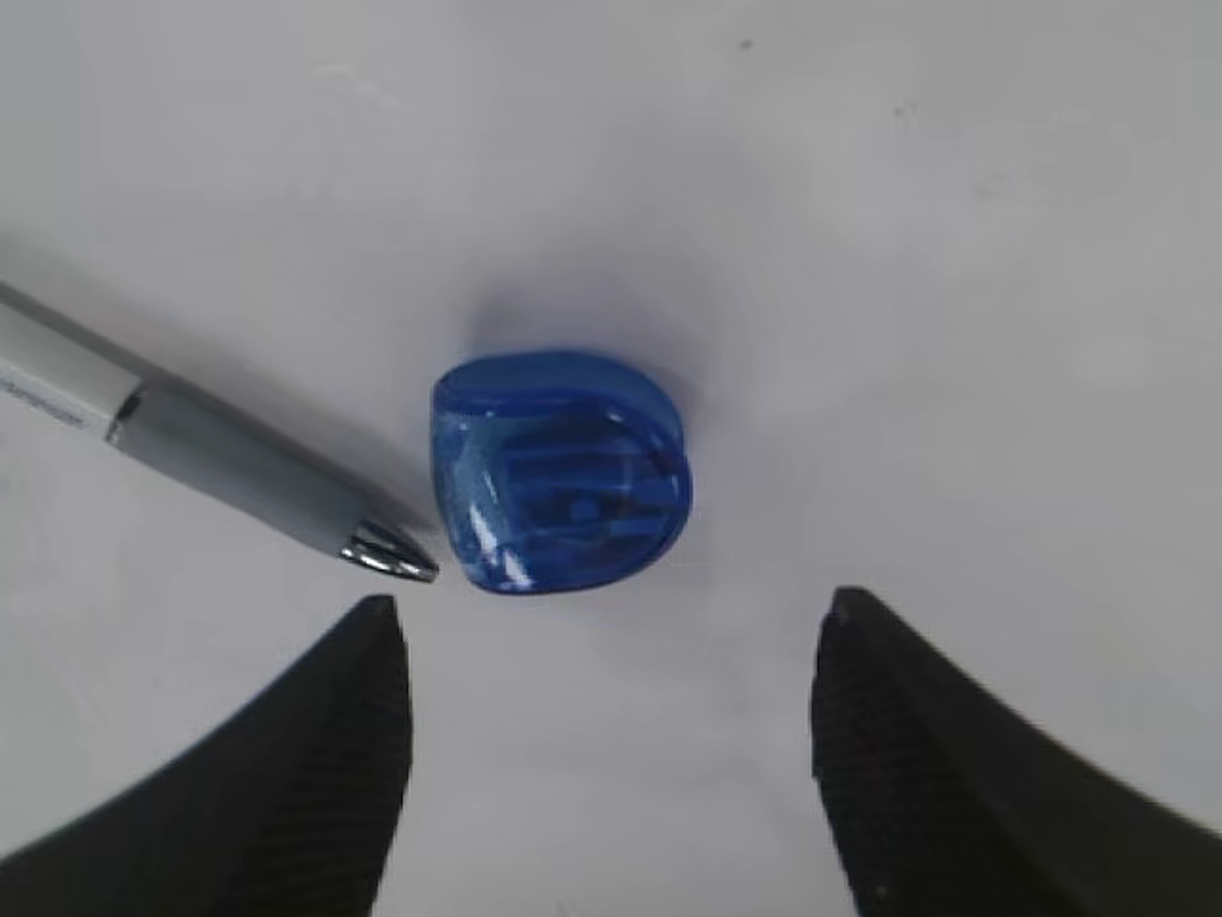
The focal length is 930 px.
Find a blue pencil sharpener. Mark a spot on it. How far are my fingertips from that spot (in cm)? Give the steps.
Where the fingertips would meet: at (606, 618), depth ≈ 12.1 cm
Blue pencil sharpener: at (562, 478), depth ≈ 14.2 cm
Forward = object depth - fingertip depth = 14.2 - 12.1 = 2.1 cm
Right of the fingertips ≈ -0.7 cm
Down from the fingertips ≈ -1.7 cm
Straight-line distance = √(forward² + right² + down²) = √(2.1² + (-0.7)² + (-1.7)²) = 2.8 cm
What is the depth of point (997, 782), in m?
0.076
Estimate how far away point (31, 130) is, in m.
0.138
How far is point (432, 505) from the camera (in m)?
0.165
